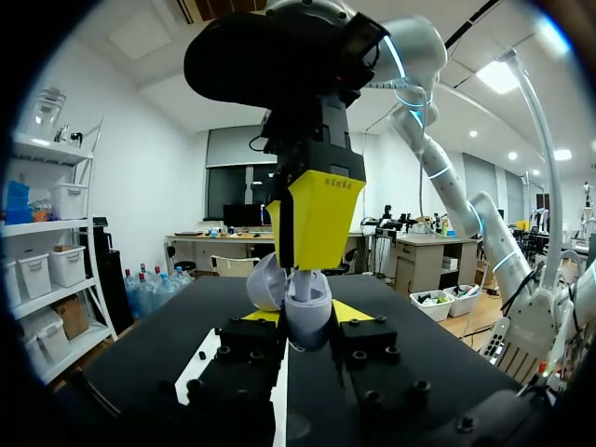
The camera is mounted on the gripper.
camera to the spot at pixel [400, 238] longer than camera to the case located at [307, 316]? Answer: yes
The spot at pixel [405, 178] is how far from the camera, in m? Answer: 2.924 meters
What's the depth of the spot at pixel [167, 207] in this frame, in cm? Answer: 224.0 centimeters
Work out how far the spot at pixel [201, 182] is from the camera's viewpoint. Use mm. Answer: 2937 millimeters
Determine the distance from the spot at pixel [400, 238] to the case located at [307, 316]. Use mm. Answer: 2105 millimeters
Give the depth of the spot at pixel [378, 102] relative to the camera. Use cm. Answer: 210.7 centimeters
